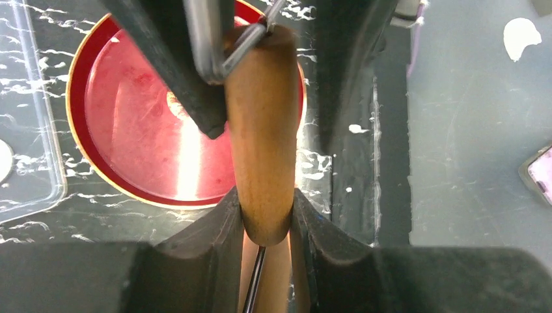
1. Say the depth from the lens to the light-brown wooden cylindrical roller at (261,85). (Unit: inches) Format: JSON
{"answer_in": 3.0}
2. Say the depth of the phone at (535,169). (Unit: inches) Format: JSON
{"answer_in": 17.0}
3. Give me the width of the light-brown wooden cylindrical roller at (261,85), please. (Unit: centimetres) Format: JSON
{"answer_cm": 2.1}
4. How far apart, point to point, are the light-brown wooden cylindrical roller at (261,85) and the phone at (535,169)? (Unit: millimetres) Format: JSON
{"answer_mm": 547}
